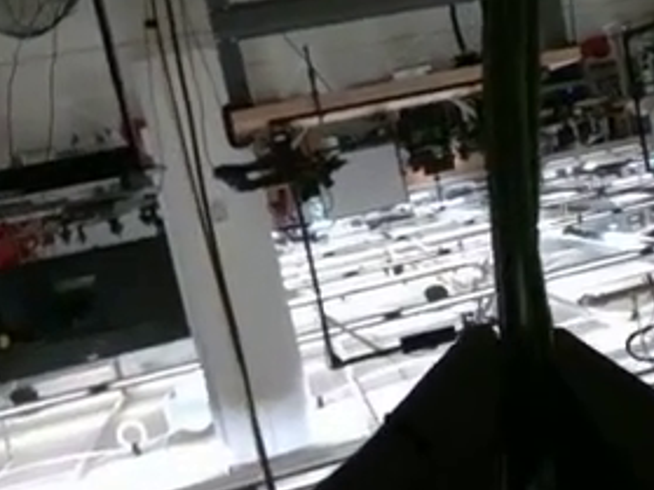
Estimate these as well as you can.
Can you see whether the surface at (1,298) or the surface at (247,174) is farther from the camera? Reply in plain English. The surface at (247,174), it's more distant.
Can you see whether the surface at (453,392) or the surface at (259,8) is farther from the camera? Reply in plain English. The surface at (259,8), it's more distant.
how far apart the surface at (247,174) and the surface at (1,298)
Report lengths in m. Reply in plain English. Around 0.90 m.
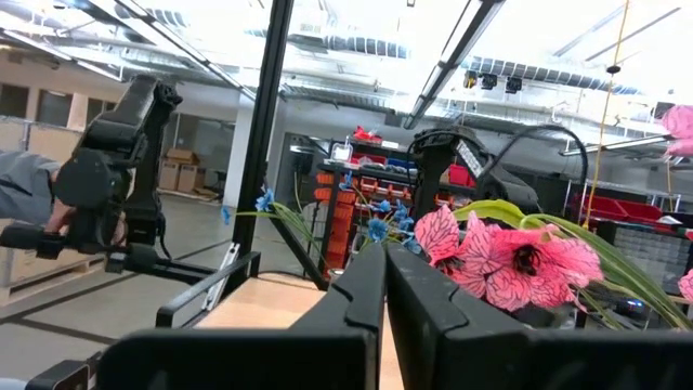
Can you see whether the surface at (395,130) or the surface at (22,314) is farther from the camera? Reply in plain English. The surface at (395,130), it's more distant.
Can you see whether the surface at (196,155) or the surface at (521,61) is farther from the camera? Reply in plain English. The surface at (196,155), it's more distant.
how far apart the surface at (22,314) and the surface at (196,155)
Report lengths in m. Reply in plain English. Around 3.43 m.
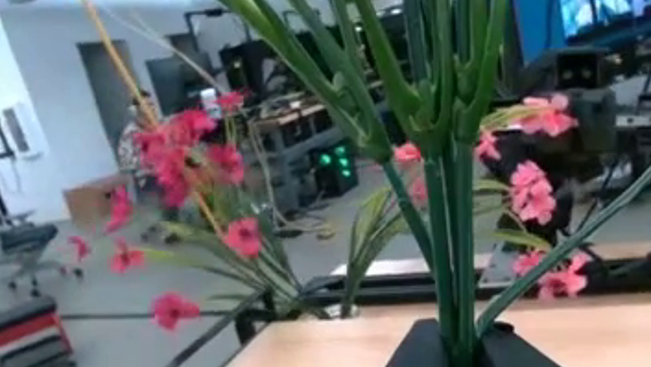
Can you see whether the surface at (469,362) or the surface at (104,139) is farther from the camera? Reply in plain English. The surface at (104,139), it's more distant.
Can you see whether the surface at (11,275) or the surface at (591,117) is farther from the camera? Reply in plain English. The surface at (11,275), it's more distant.
how far apart the surface at (591,117) and the surface at (104,139)
Report lengths in m. Reply in plain English. Around 4.99 m.
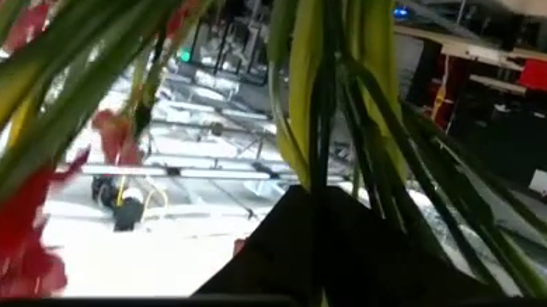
Can you see whether the surface at (394,292) or the surface at (535,79) is farther from the camera? Reply in plain English. The surface at (535,79), it's more distant.
Can you see whether the surface at (240,288) or the surface at (307,212) is farther from the camera? Reply in plain English. The surface at (307,212), it's more distant.
how far apart the surface at (240,288) and the surface at (268,260)
Report lengths in m. Reply in plain English. Around 0.01 m.
